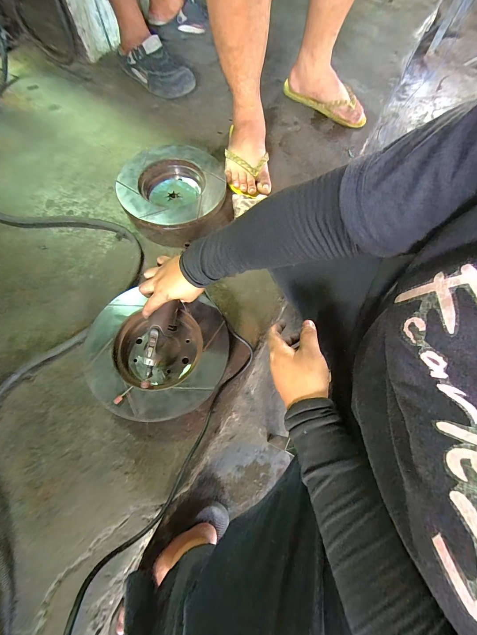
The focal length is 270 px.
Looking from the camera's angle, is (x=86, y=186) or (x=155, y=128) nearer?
(x=86, y=186)

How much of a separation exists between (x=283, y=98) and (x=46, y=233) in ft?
2.675

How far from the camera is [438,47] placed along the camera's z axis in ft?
4.751

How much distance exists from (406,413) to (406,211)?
147 millimetres

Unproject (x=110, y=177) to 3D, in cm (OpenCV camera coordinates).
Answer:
(-33.3, -36.4, 70.0)

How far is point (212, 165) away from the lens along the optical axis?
68.2 centimetres

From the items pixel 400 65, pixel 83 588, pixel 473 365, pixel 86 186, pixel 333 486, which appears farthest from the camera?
pixel 400 65

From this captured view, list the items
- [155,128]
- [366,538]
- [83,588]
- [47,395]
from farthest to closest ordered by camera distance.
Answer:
1. [155,128]
2. [47,395]
3. [83,588]
4. [366,538]

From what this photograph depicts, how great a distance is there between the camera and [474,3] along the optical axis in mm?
1394

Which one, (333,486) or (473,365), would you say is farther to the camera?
(333,486)

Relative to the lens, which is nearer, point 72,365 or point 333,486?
point 333,486

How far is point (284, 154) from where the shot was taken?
2.502 ft

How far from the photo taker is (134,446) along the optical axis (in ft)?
1.537

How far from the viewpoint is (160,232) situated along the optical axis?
63.6 centimetres

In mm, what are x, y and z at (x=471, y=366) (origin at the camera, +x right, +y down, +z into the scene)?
(130, 27, 150)

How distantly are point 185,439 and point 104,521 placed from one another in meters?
0.167

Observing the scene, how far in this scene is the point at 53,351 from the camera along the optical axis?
1.713 feet

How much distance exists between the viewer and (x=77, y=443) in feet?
1.522

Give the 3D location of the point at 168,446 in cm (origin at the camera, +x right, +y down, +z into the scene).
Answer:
(-12.4, 22.9, 47.5)

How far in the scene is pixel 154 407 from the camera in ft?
1.491

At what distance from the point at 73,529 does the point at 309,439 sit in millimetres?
423

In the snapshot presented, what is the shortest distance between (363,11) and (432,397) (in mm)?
1626

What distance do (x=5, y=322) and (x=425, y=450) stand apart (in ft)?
2.288
